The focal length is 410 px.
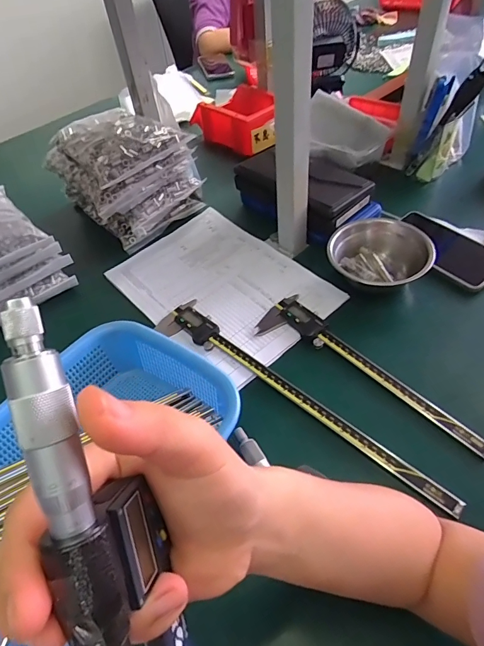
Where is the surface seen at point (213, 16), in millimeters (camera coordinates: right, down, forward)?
(-80, -871, 1158)

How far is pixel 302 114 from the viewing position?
450 mm

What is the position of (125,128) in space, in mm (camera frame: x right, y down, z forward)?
(-170, -284, 595)

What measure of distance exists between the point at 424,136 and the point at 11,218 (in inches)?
24.66

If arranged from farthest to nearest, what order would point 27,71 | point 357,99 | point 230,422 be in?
1. point 27,71
2. point 357,99
3. point 230,422

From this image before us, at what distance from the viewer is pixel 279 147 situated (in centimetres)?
48.7

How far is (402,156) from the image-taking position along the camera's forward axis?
0.693 meters

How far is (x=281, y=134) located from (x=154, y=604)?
0.463 meters

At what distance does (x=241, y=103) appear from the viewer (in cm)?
83.3

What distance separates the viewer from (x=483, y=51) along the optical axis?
579mm

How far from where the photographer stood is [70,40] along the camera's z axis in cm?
100.0

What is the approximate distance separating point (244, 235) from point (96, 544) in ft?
1.789

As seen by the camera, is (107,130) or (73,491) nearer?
(73,491)

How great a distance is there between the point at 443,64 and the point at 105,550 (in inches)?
31.06

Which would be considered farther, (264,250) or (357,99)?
(357,99)

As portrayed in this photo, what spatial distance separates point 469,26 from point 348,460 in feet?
2.181

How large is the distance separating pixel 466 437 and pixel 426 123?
0.484 meters

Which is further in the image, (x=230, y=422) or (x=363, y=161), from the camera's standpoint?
(x=363, y=161)

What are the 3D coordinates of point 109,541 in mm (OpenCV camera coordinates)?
(-45, 74, 138)

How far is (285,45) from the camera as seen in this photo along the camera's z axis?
1.315 feet

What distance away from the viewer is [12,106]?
1.049 metres

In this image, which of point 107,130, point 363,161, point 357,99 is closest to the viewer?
point 107,130

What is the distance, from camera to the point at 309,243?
1.970 feet
